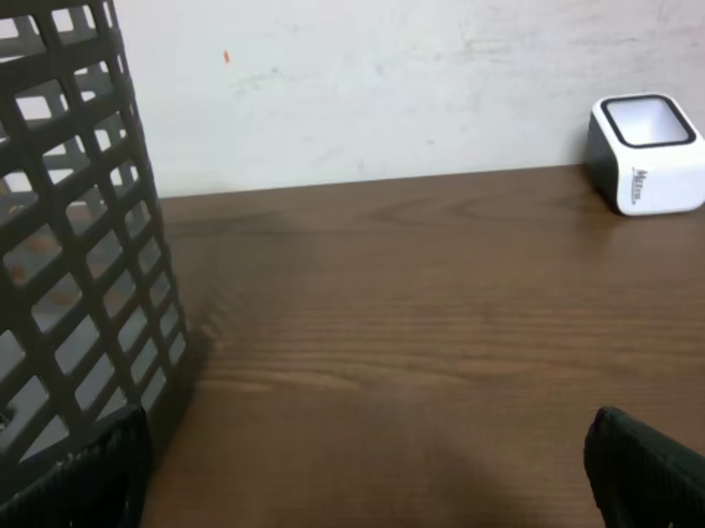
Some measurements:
The surface at 669,232 appears at a camera distance of 43 centimeters.
The vector from the surface at 669,232 to the surface at 124,389 has a length of 46 centimeters.
The z-distance from the camera to the surface at 301,122 is 59 centimeters.
Ranking the surface at 354,459 and the surface at 555,339 by depth, the farther comes out as the surface at 555,339.
The surface at 174,492 sits 28 centimeters from the camera.
